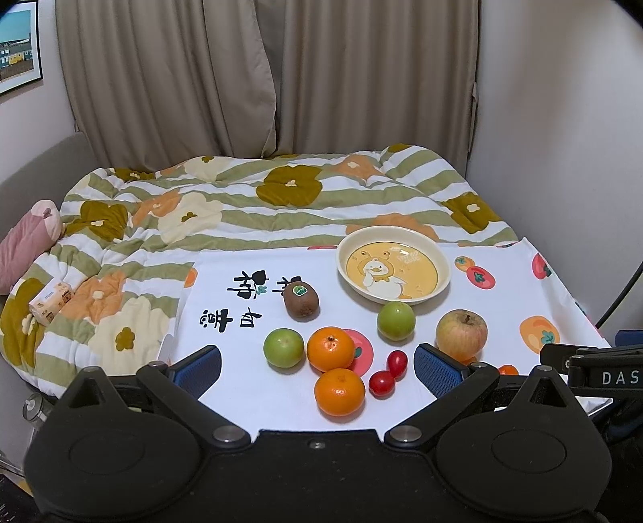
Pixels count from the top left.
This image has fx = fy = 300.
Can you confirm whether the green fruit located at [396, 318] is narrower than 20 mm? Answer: no
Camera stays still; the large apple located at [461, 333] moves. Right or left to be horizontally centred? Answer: left
